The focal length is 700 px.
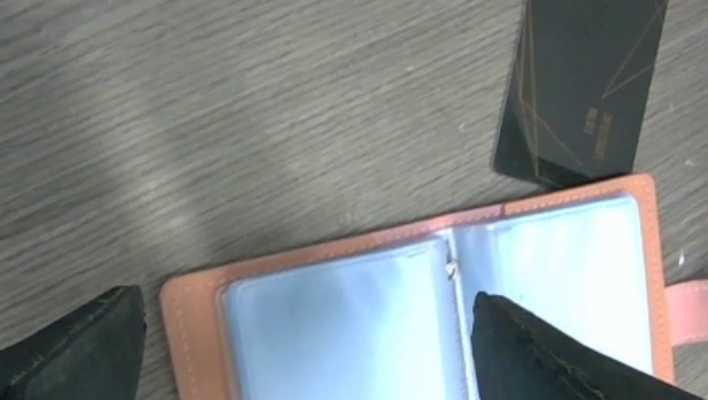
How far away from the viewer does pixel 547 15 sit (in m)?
0.216

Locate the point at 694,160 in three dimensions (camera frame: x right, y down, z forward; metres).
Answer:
(0.117, -0.013, 0.245)

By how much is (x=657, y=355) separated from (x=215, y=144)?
16.0cm

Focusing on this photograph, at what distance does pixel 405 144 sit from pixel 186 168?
0.063m

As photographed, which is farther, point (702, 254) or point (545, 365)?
point (702, 254)

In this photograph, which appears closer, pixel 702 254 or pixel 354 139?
pixel 354 139

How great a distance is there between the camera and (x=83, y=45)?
16.3cm

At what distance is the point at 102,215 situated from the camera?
167 millimetres

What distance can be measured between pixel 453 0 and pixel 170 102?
87 millimetres

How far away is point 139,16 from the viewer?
0.550 feet

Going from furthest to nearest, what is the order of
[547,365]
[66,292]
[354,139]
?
[354,139] → [66,292] → [547,365]

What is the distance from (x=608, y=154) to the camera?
229 mm

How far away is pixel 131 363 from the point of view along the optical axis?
137mm

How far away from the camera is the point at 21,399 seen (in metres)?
0.086

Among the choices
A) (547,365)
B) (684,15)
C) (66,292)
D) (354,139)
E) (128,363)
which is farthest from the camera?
(684,15)

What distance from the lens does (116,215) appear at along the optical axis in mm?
168

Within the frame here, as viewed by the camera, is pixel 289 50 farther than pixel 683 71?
No

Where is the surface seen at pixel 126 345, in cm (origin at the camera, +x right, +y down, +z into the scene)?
(-4.5, 2.9, 13.4)

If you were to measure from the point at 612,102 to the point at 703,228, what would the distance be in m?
0.061

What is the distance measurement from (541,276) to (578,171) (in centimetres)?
3.8

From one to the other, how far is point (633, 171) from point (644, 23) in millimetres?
48

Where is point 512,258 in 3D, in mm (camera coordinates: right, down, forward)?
(46, 17, 206)

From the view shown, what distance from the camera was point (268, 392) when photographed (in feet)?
0.580
